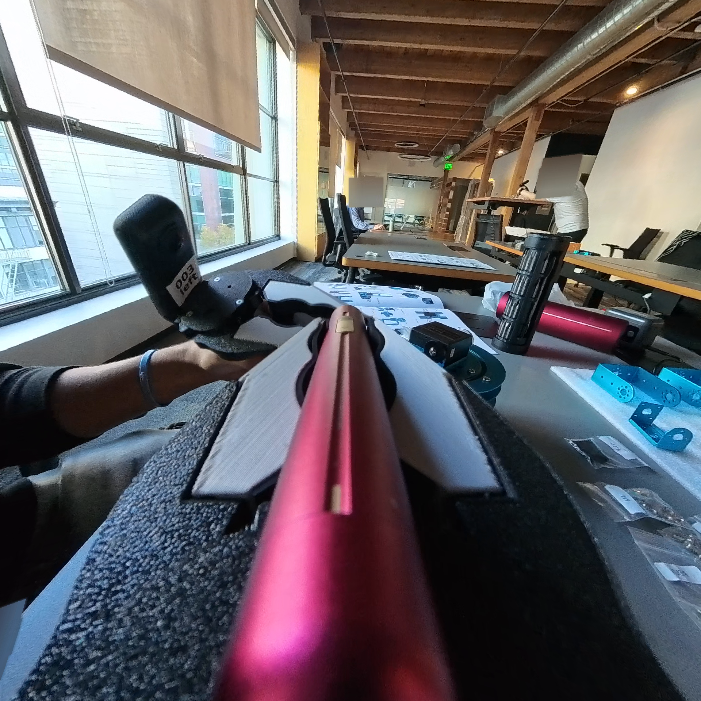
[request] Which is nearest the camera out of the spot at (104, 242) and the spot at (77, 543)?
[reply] The spot at (77, 543)
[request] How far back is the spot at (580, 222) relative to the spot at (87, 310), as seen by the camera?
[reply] 1.89 m
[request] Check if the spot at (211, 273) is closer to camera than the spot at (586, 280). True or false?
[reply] False
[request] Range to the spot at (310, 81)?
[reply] 3.99 m
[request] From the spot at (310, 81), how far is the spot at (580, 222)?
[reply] 3.94 m
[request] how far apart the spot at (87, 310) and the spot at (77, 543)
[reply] 1.75 m
